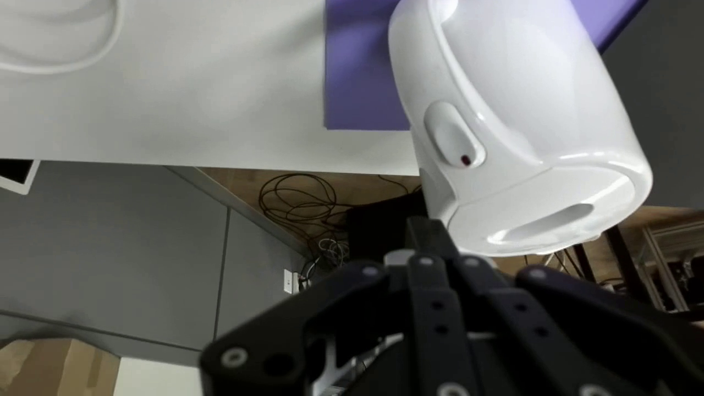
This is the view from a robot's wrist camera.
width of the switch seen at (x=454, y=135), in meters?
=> I'd estimate 0.017 meters.
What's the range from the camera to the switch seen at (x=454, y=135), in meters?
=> Approximately 0.189 meters.
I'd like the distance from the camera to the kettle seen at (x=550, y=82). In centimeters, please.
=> Somewhere near 21.0 centimeters.
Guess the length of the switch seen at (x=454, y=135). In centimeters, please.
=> 3.6 centimeters end to end.
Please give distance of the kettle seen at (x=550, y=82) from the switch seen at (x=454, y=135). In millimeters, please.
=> I get 67 millimeters.
